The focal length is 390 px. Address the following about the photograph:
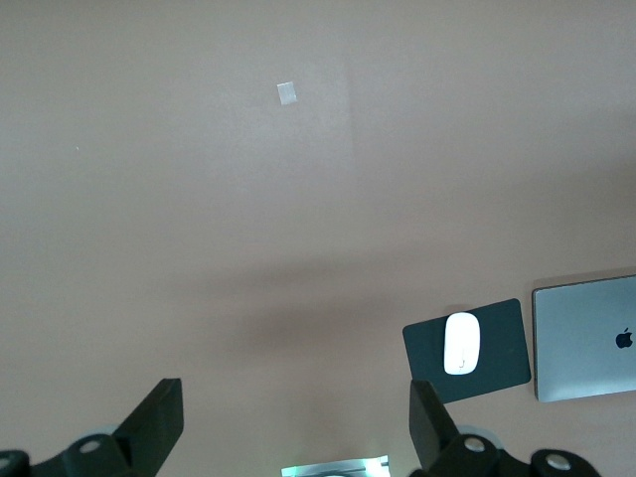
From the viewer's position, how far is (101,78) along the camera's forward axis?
561 millimetres

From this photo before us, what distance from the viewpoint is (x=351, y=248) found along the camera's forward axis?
0.625 metres

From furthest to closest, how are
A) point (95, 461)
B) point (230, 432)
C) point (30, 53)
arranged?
point (230, 432)
point (30, 53)
point (95, 461)

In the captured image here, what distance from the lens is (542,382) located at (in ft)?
2.223

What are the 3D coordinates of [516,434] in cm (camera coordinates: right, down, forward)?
(35.8, 35.2, 70.1)

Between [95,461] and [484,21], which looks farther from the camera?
[484,21]

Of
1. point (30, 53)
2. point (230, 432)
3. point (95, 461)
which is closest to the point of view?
point (95, 461)

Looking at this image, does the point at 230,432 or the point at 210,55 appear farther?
the point at 230,432

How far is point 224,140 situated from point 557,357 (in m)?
0.672

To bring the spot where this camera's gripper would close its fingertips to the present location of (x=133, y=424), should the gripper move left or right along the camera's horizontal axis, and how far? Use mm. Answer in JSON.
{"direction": "left", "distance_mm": 46}

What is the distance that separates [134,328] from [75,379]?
0.463 ft

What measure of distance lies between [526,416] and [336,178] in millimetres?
552

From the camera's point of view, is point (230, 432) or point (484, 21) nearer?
point (484, 21)

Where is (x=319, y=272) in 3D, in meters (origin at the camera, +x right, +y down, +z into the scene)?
(-0.003, 0.049, 0.630)

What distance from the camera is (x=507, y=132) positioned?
600 millimetres

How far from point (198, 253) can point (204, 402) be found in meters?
0.264

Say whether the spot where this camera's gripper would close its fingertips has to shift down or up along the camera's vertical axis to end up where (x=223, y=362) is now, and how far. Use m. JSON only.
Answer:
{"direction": "down", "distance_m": 0.140}

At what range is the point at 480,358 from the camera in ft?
2.189

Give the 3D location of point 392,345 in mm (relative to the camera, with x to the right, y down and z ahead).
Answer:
(121, 175, 658)

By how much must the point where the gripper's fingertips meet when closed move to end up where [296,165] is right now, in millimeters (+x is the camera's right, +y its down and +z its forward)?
(-28, -182, 433)

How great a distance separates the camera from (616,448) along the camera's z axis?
28.14 inches

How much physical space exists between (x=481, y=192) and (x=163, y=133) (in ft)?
1.655

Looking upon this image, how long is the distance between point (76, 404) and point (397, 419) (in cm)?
56.1

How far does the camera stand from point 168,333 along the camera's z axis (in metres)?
0.639

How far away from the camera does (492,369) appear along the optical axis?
2.207ft

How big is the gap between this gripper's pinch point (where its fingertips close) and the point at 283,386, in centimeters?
53.6

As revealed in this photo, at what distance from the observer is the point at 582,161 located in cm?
61.3
